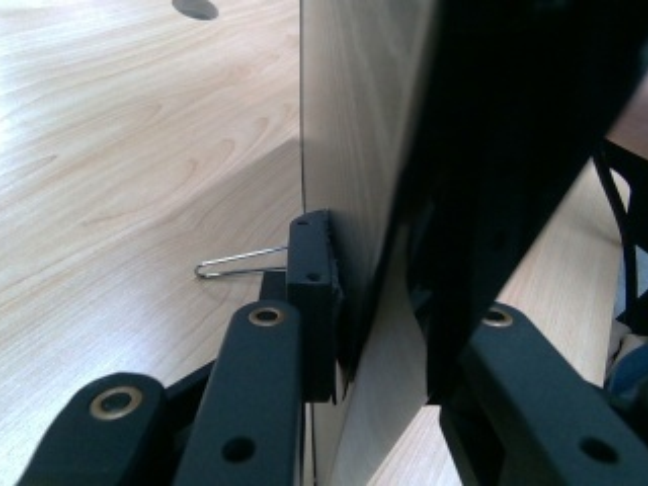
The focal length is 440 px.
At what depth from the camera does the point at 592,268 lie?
435 mm

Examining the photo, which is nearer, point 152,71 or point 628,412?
point 628,412

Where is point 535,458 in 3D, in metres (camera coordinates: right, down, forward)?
(0.025, 0.026, 0.053)

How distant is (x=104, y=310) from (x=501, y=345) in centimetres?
23.2

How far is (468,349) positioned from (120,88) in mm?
371

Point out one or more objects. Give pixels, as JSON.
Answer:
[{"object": "wire stand", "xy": [239, 262]}, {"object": "board", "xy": [365, 173]}]

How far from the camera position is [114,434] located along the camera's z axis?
53mm

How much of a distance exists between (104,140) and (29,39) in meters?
0.128

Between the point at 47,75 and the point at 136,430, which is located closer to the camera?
the point at 136,430

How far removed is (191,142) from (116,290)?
0.143 meters

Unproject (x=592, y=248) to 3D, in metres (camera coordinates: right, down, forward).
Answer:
(0.274, 0.005, 0.457)

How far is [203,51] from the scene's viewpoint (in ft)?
1.391

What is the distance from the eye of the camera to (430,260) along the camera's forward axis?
0.179 feet

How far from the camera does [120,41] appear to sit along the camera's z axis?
391 millimetres

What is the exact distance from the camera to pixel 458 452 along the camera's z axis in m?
0.074

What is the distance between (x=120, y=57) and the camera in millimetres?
377

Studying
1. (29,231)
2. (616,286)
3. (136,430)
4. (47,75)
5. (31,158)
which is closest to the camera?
(136,430)

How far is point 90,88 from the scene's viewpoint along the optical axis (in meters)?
0.343
